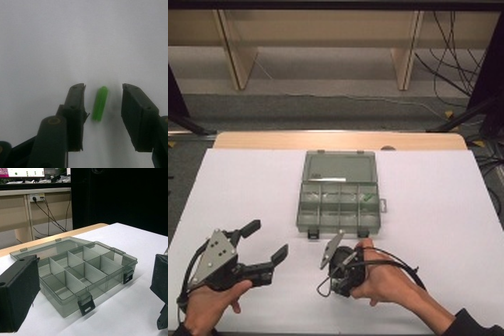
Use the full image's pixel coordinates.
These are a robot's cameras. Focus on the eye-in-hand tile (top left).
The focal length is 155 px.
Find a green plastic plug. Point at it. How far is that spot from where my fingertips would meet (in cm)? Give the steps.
Where the fingertips would meet: pixel (101, 94), depth ≈ 11.2 cm
Green plastic plug: pixel (99, 104), depth ≈ 11.6 cm
Ahead = object depth - fingertip depth = 11.6 - 11.2 = 0.4 cm
Right of the fingertips ≈ -0.1 cm
Down from the fingertips ≈ 0.8 cm
Total distance = √(ahead² + right² + down²) = √(0.4² + (-0.1)² + 0.8²) = 0.9 cm
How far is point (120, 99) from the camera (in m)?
0.118
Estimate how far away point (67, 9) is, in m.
0.124
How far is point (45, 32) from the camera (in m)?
0.123
